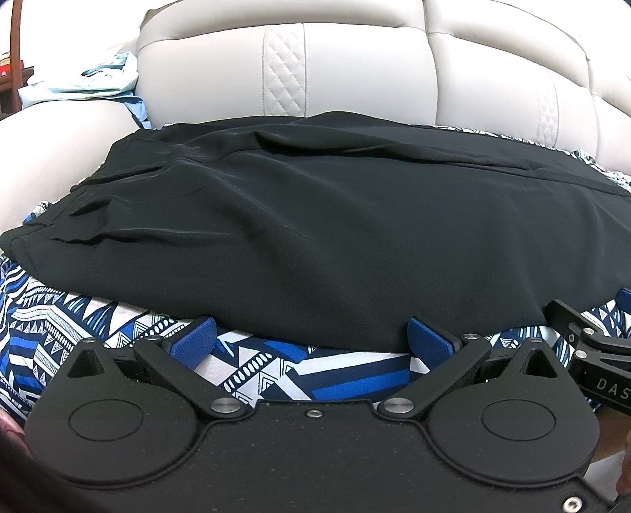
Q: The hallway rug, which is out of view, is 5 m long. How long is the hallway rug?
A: The hallway rug is 5 m long.
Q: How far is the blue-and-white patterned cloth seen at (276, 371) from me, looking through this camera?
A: 0.137 m.
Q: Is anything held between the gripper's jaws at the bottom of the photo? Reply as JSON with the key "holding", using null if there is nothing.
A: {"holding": null}
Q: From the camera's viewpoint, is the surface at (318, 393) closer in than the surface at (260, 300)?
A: Yep.
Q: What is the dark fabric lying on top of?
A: A patterned cloth
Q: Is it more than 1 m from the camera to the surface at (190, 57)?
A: Nope.
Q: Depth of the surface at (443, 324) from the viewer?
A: 0.149 m.
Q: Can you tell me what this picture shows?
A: A dark piece of fabric, possibly a garment, lies spread over a blue, white and black patterned cloth on a pale padded sofa, with black gripper parts in the foreground.
